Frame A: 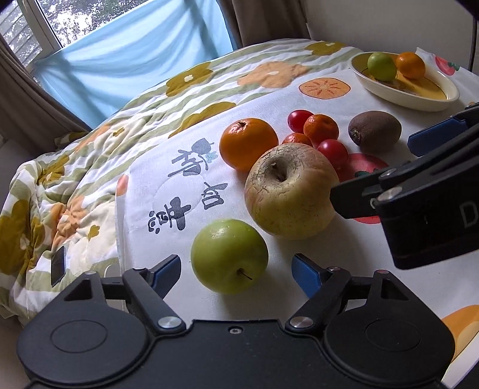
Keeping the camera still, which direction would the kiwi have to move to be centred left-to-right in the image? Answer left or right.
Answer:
left
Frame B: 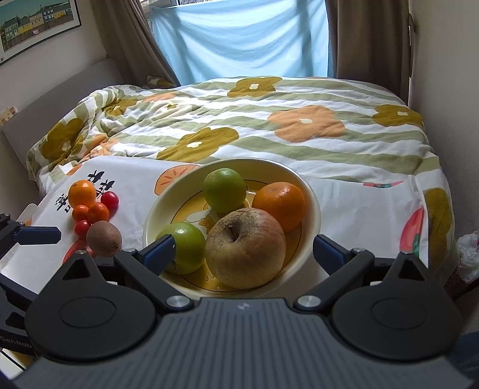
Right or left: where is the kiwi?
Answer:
left
